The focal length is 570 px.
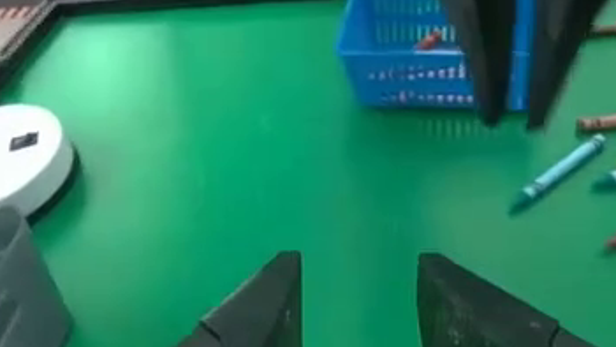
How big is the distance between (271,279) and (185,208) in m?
0.309

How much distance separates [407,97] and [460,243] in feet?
0.432

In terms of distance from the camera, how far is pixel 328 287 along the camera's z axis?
1.076 ft

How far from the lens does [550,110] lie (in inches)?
8.95

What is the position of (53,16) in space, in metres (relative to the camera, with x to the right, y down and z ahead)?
(-0.277, -0.171, 0.621)

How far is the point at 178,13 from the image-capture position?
23.71 inches

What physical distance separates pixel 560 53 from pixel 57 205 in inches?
13.53

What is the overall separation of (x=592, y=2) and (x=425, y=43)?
266mm

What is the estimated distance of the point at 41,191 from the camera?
396mm

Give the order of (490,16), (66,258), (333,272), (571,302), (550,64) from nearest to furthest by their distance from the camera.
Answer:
(550,64) < (490,16) < (571,302) < (333,272) < (66,258)

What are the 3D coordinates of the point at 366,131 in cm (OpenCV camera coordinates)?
(4.4, -3.1, 42.4)

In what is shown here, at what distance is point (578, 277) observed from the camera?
311 millimetres

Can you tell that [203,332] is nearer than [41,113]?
Yes

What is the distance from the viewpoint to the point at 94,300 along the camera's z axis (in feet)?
1.127

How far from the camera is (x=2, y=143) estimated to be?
16.50 inches

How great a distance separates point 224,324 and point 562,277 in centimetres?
28.5

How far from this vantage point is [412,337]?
298 mm

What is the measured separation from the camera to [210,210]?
38.7 centimetres

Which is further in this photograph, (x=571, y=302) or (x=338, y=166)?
(x=338, y=166)

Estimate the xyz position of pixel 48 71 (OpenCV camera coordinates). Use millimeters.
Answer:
(-251, -99, 550)

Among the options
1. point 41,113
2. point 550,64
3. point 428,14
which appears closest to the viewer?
point 550,64

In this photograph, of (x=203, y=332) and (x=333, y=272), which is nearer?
(x=203, y=332)

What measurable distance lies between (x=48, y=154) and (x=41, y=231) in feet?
0.181
